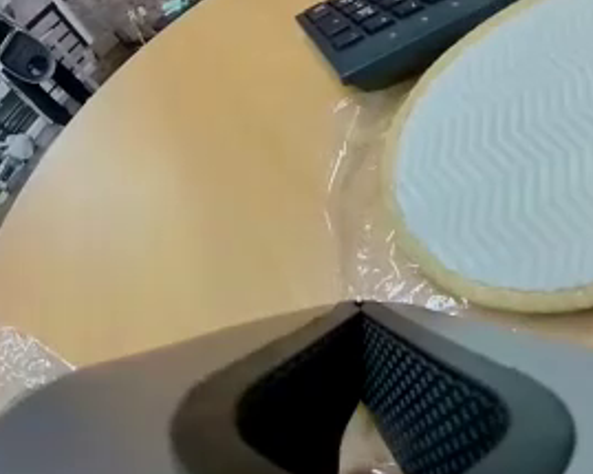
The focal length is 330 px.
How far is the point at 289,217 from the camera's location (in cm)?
15.7

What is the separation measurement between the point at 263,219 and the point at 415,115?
87 mm

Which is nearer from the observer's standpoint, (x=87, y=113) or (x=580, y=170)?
(x=580, y=170)

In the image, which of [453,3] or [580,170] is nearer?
[580,170]

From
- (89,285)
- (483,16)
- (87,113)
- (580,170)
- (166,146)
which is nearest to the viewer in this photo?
(580,170)

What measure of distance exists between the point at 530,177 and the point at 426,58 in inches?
3.61

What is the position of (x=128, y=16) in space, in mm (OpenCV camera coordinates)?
(-1814, -2108, 2789)

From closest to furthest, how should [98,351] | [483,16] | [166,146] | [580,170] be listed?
[580,170] < [483,16] < [98,351] < [166,146]

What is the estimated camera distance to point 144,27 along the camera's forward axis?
9.332ft

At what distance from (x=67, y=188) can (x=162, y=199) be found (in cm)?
17.5

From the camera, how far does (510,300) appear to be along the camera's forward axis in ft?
0.282

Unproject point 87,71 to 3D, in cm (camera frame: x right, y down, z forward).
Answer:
(-251.6, -174.9, 331.5)

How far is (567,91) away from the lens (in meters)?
0.090

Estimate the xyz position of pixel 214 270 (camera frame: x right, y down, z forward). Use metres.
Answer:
(-0.040, 0.017, 0.167)

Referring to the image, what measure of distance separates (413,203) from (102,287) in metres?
0.192

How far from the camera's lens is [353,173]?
150mm

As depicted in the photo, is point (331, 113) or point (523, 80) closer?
point (523, 80)

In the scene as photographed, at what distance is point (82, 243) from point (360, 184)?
0.711 feet

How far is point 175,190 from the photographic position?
0.214 m

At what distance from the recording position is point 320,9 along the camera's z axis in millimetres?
207

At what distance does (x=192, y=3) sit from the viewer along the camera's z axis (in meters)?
1.761

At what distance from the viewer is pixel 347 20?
7.05 inches

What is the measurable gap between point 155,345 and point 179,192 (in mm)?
92
